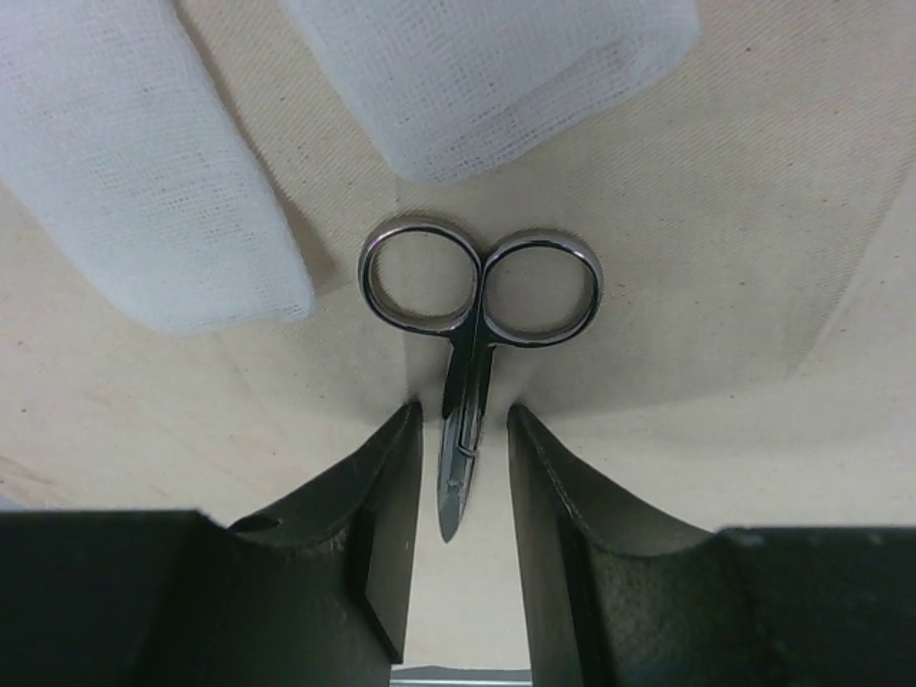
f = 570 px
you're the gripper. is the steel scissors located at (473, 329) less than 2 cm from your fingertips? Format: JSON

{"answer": false}

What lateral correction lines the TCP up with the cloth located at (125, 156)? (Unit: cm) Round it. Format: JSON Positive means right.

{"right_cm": -6}

